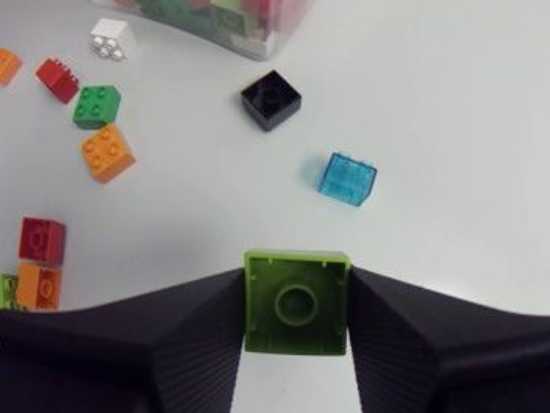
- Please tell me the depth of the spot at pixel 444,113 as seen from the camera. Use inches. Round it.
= 10
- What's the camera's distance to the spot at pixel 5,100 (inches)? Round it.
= 11
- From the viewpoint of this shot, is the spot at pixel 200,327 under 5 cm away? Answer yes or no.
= No
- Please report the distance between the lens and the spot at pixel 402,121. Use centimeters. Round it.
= 26
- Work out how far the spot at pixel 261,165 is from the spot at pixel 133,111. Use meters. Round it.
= 0.12
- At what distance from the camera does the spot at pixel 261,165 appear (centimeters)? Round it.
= 25
